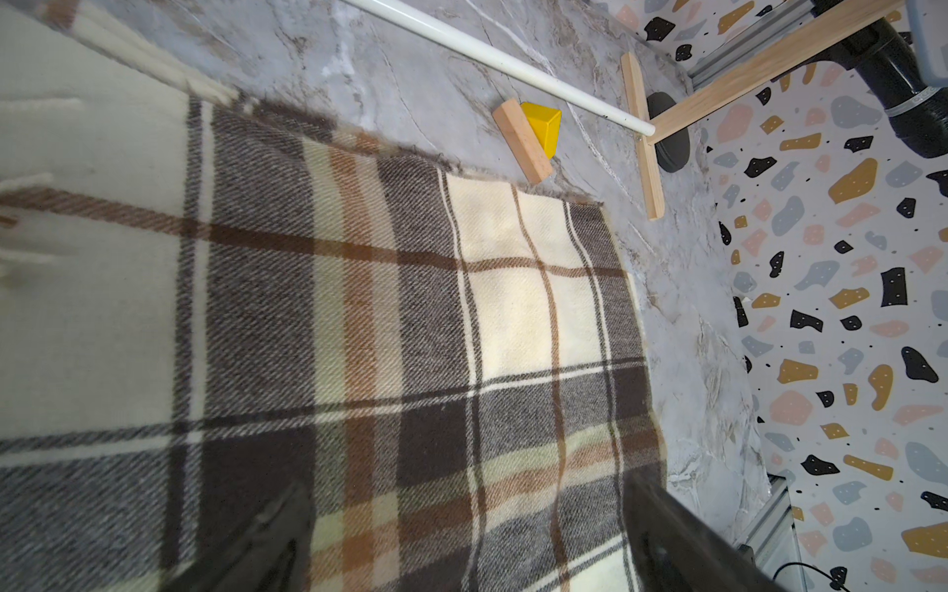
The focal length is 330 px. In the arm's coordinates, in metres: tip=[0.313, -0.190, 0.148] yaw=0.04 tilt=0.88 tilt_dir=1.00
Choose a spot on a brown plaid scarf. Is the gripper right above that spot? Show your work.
Brown plaid scarf: at (334, 317)
Where the gripper would land: (364, 446)
Gap right in the picture ≈ -0.022 m
Gap up in the picture ≈ 0.060 m
Picture right, in the arm's axes = (cos(yaw), sin(yaw)) = (cos(0.04), sin(0.04)) = (0.999, 0.040)
Picture up, in the arm's axes = (-sin(yaw), cos(yaw)) = (-0.040, 0.999)
Move = gap right × picture right + gap up × picture up = -0.022 × (0.999, 0.040) + 0.060 × (-0.040, 0.999) = (-0.024, 0.059) m
New position = tip + move = (0.313, -0.190) + (-0.024, 0.059) = (0.289, -0.131) m
Length of the move = √((-0.024)² + 0.059²) = 0.064 m
Lined up (within 0.02 m)? 0.064 ≥ 0.02, so no
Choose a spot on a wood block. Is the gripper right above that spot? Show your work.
Wood block: at (508, 116)
Where the gripper would land: (364, 446)
Gap right in the picture ≈ 0.115 m
Gap up in the picture ≈ 0.245 m
Picture right, in the arm's axes = (cos(yaw), sin(yaw)) = (cos(0.04), sin(0.04)) = (0.999, 0.040)
Picture up, in the arm's axes = (-sin(yaw), cos(yaw)) = (-0.040, 0.999)
Move = gap right × picture right + gap up × picture up = 0.115 × (0.999, 0.040) + 0.245 × (-0.040, 0.999) = (0.105, 0.249) m
New position = tip + move = (0.313, -0.190) + (0.105, 0.249) = (0.418, 0.059) m
Length of the move = √(0.105² + 0.249²) = 0.270 m
Lined up (within 0.02 m)? 0.270 ≥ 0.02, so no
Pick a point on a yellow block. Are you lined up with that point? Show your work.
Yellow block: at (544, 118)
Where the gripper would land: (364, 446)
Gap right in the picture ≈ 0.151 m
Gap up in the picture ≈ 0.254 m
Picture right, in the arm's axes = (cos(yaw), sin(yaw)) = (cos(0.04), sin(0.04)) = (0.999, 0.040)
Picture up, in the arm's axes = (-sin(yaw), cos(yaw)) = (-0.040, 0.999)
Move = gap right × picture right + gap up × picture up = 0.151 × (0.999, 0.040) + 0.254 × (-0.040, 0.999) = (0.141, 0.260) m
New position = tip + move = (0.313, -0.190) + (0.141, 0.260) = (0.454, 0.070) m
Length of the move = √(0.141² + 0.260²) = 0.296 m
Lined up (within 0.02 m)? 0.296 ≥ 0.02, so no
